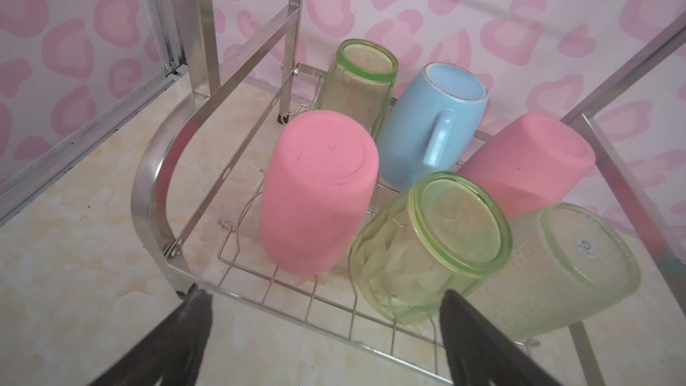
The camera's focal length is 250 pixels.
Suppose a laser rangefinder on the camera measures both. Which reflection returns later, the round pink plastic cup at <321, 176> or the handle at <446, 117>? Answer: The handle
If a robot asked for the item further right, in the camera's view, chose wrongly, which did it take, the round pink plastic cup or the handle? Answer: The round pink plastic cup
Between saying the handle is on the photo's right and saying it is on the photo's left, which is the mistake, the first or the second? Answer: The second
If the round pink plastic cup were moved to exactly where the handle is, would it look bigger in the photo? Answer: No
Zoomed in at the top of this image and scrolling down, which of the round pink plastic cup or the handle comes into view first? Answer: The handle
Of the two upright gridlines in a rule-of-thirds overlay, which one, left or right, is closer to the rack at <216, 78>? Answer: Left
